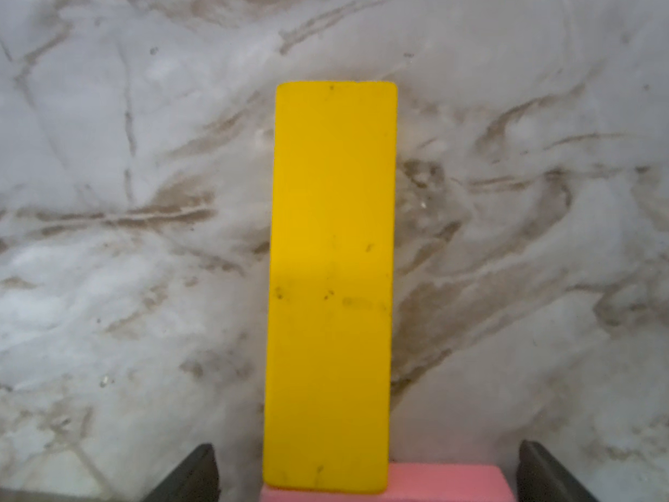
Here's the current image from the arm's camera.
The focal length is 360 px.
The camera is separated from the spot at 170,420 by 4.2 inches.
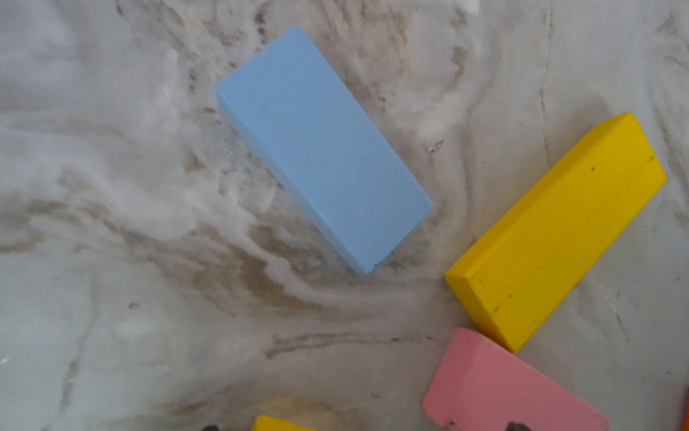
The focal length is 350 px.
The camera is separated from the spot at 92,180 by 3.8 inches.
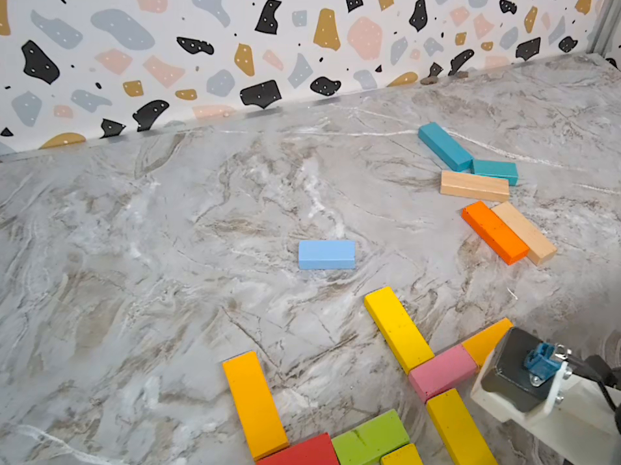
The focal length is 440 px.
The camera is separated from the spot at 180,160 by 24.1 inches.
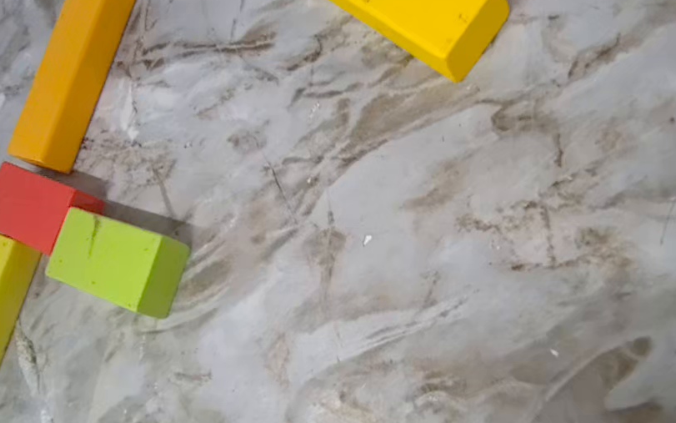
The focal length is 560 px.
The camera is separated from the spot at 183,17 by 11.6 inches.
